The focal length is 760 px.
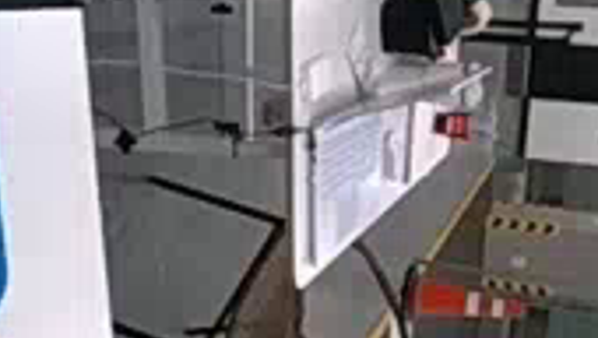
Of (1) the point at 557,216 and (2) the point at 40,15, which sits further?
(1) the point at 557,216

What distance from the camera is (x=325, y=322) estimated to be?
12.576 ft

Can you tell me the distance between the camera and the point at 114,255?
6.491 ft

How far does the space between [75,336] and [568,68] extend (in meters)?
9.45

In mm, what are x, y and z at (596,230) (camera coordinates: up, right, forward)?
(-647, 3131, 7745)

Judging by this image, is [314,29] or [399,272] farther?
[399,272]

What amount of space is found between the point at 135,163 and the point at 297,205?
3.058ft

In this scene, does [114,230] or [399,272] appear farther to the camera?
[399,272]

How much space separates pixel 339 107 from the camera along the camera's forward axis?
1.32 m

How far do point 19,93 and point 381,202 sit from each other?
114.7 cm

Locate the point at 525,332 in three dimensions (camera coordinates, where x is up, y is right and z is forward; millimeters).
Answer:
(-2202, 3053, 9884)

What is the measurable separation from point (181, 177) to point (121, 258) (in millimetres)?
337

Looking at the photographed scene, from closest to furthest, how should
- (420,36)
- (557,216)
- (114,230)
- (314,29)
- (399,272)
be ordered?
(314,29) → (420,36) → (114,230) → (399,272) → (557,216)

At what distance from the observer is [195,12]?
2.22 m

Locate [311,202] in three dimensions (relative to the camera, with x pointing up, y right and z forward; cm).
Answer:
(-5.5, 2.2, 123.2)

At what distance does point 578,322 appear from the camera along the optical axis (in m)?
9.57

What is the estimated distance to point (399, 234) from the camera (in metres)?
5.05

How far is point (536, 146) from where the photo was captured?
9.82 metres

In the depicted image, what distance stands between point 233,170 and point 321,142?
133.4cm

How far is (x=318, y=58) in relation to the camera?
120.7 centimetres

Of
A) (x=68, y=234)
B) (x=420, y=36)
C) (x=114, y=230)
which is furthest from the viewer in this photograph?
(x=114, y=230)

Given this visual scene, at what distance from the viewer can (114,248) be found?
197.7 cm

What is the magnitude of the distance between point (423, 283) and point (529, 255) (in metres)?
3.43
